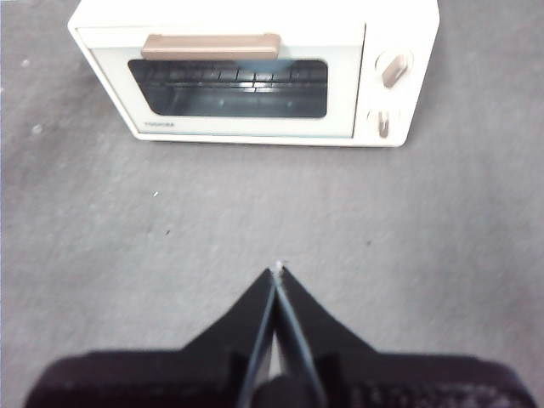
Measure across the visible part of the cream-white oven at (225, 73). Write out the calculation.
Physical size ≈ 35.1 cm
Opposite edges: (96, 73), (424, 73)
Size in the image = 424 - 96 = 328 px
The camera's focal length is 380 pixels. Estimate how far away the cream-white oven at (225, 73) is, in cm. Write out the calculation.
Depth = focal length · physical size / size in the image = 380 · 35.1 / 328 = 40.7 cm
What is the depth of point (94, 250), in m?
0.47
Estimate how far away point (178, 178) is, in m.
0.52
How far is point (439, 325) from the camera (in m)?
0.40
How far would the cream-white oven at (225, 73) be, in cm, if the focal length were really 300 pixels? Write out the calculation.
Depth = focal length · physical size / size in the image = 300 · 35.1 / 328 = 32.1 cm
